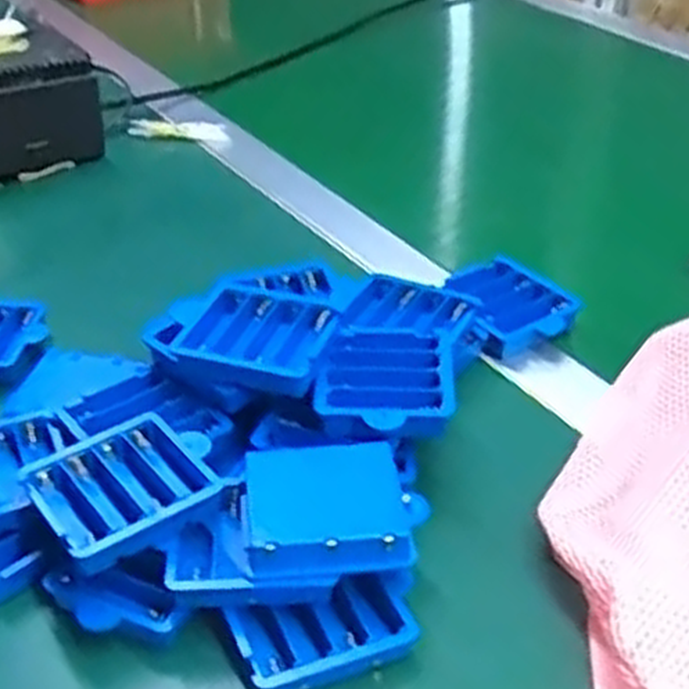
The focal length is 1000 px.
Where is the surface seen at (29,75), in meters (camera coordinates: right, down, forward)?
(-0.224, -0.191, 0.709)

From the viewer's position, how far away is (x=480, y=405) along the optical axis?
0.548 m

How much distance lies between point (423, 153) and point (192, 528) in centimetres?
85.7

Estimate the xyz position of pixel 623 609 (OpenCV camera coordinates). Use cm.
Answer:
(10.6, 10.1, 38.4)

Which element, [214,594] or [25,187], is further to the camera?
[25,187]

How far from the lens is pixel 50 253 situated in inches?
27.92

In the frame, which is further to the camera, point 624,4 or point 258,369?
point 624,4

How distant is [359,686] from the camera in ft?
1.291

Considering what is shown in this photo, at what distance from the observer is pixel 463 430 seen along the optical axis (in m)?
0.534

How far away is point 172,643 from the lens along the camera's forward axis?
409 mm

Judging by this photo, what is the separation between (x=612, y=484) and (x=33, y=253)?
44.1 centimetres

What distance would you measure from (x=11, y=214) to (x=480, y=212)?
73.6 centimetres

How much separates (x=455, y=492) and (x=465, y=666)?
10.7cm

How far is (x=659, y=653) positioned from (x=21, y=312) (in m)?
0.398

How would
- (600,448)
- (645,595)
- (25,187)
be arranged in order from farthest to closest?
(25,187), (600,448), (645,595)

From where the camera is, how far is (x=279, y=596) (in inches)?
15.67

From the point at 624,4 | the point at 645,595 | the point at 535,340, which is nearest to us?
the point at 645,595

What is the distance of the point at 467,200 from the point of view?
4.318ft

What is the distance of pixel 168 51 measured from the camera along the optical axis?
1.185 m

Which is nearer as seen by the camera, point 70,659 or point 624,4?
point 70,659

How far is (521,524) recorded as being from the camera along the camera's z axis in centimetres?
47.9

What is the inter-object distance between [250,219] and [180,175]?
0.063m

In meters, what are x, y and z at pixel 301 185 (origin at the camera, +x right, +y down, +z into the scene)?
(-0.037, -0.136, 0.863)
